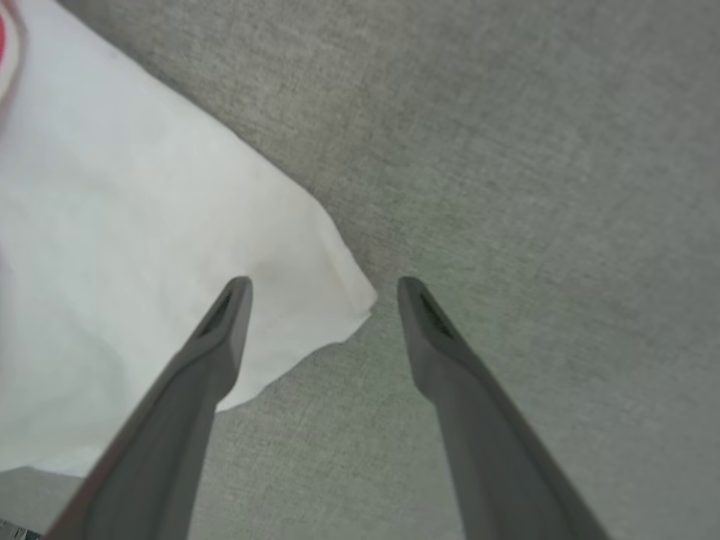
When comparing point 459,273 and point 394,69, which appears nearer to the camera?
point 394,69

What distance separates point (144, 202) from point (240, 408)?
7.9 centimetres

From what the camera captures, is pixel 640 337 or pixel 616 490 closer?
pixel 640 337

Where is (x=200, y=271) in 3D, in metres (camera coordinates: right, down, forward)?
(-0.048, 0.000, 0.107)

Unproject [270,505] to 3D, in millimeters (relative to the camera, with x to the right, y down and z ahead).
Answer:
(-38, 100, 151)

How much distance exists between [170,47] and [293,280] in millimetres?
70

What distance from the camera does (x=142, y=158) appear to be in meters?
0.092

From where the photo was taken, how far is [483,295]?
0.122 meters

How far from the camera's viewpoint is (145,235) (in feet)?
0.329

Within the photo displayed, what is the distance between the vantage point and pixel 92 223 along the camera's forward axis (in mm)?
97

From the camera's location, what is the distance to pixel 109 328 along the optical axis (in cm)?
11.0

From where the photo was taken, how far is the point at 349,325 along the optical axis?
0.120m

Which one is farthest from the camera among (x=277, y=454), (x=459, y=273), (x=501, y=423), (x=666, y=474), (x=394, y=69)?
(x=666, y=474)

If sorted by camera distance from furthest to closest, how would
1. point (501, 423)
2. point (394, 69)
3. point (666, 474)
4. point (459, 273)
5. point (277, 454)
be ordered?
1. point (666, 474)
2. point (277, 454)
3. point (459, 273)
4. point (394, 69)
5. point (501, 423)

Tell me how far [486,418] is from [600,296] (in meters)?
0.085

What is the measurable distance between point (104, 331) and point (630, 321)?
0.178 meters

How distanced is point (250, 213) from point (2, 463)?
0.146 metres

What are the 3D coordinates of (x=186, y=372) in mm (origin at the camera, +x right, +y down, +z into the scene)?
(-36, 21, 73)

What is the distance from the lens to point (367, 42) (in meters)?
0.093

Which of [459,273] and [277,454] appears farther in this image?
[277,454]

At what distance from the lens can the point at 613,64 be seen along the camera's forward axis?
0.104 m

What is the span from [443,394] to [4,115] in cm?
13.2

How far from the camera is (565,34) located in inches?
3.92
